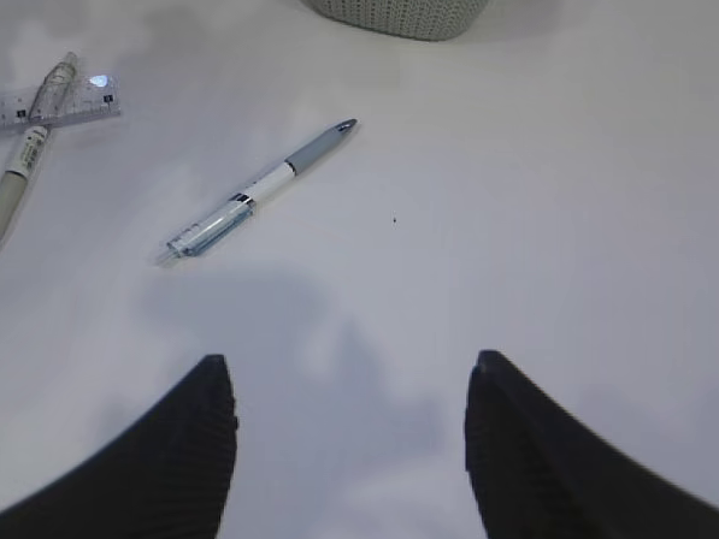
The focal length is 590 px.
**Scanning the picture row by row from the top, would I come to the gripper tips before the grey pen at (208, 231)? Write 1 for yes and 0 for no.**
0.

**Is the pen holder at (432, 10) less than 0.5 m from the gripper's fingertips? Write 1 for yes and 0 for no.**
1

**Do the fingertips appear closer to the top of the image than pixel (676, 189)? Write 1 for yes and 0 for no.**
0.

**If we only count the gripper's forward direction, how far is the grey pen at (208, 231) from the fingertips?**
The grey pen at (208, 231) is 0.203 m ahead.

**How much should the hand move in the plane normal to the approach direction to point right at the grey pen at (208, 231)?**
You'd move 0.073 m to the left and 0.055 m down.

